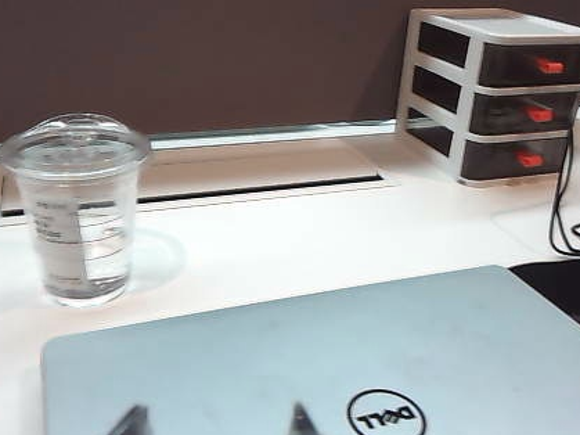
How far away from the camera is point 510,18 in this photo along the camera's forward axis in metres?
0.69

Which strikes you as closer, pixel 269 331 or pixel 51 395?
pixel 51 395

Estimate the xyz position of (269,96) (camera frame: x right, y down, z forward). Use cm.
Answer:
(-2.4, -13.8, 70.6)

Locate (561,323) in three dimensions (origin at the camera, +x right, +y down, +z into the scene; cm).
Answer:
(17.4, 6.7, 41.3)

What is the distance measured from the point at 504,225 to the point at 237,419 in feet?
1.17

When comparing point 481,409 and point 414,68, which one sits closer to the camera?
point 481,409

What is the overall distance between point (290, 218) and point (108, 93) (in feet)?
0.79

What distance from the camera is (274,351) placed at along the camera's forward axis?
14.37 inches

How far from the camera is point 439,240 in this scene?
54.7 centimetres

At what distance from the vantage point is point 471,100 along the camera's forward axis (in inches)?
24.77

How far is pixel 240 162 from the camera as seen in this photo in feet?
2.23

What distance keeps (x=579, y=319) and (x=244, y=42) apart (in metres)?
0.42

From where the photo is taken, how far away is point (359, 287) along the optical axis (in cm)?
43.2

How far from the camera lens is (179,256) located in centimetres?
49.2

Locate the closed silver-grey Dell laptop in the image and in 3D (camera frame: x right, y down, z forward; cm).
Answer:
(407, 385), at (6.3, 9.1, 34.8)

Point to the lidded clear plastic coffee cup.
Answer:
(78,207)

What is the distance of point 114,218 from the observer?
404 millimetres

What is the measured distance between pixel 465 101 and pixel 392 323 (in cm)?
32.4

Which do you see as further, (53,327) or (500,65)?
(500,65)
